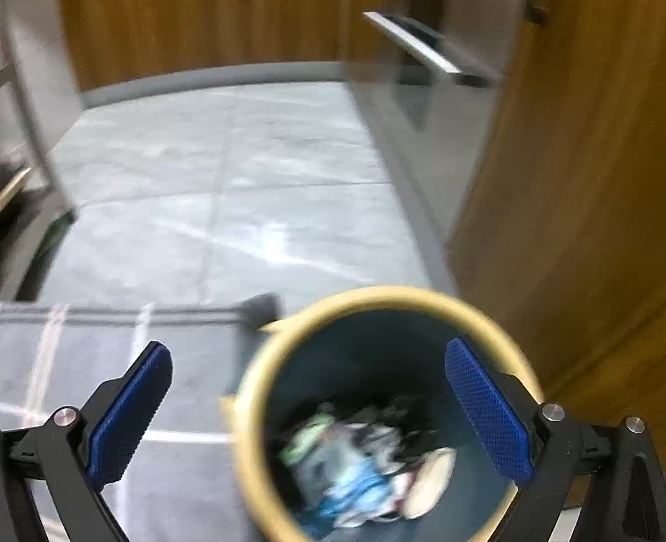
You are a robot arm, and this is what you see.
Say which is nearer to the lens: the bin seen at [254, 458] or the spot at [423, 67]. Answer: The bin seen at [254, 458] is nearer the lens.
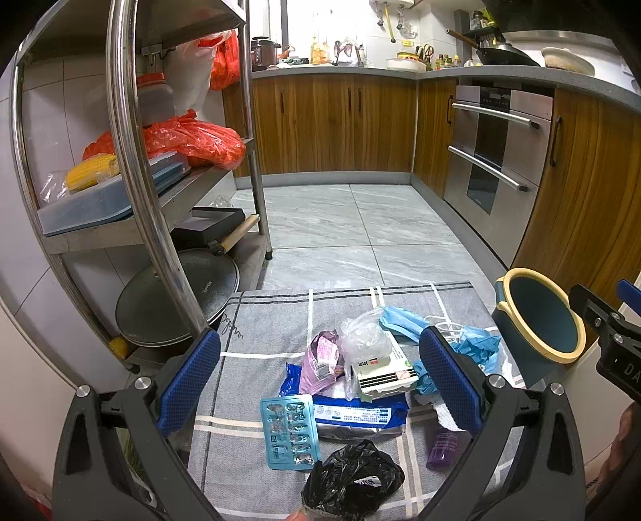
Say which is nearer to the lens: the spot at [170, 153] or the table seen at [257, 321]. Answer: The spot at [170, 153] is nearer the lens.
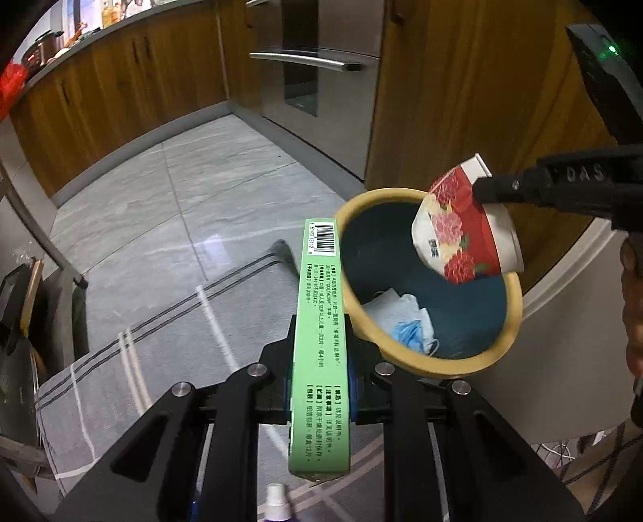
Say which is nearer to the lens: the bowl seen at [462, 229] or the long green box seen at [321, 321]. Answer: The long green box is nearer the lens.
